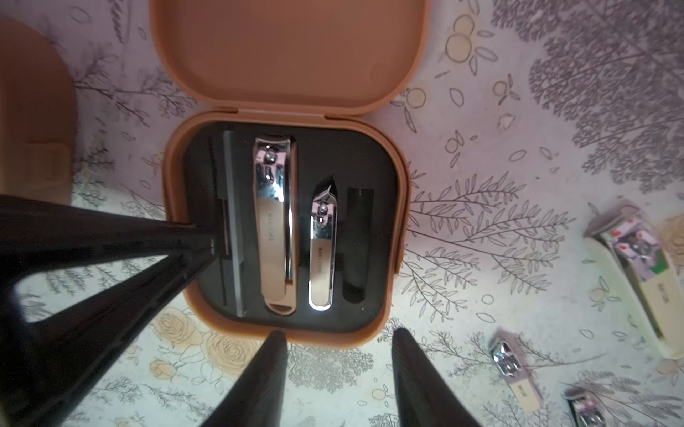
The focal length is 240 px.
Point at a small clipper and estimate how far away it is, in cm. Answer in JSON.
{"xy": [322, 251], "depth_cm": 11.8}
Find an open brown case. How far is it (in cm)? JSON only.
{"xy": [289, 56], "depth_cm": 9.9}
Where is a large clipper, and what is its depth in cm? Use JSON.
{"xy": [275, 222], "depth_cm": 11.2}
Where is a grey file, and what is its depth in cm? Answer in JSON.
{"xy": [233, 222], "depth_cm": 11.6}
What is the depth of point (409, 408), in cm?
7.9
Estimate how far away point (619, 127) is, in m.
0.11
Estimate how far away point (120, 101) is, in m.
0.12
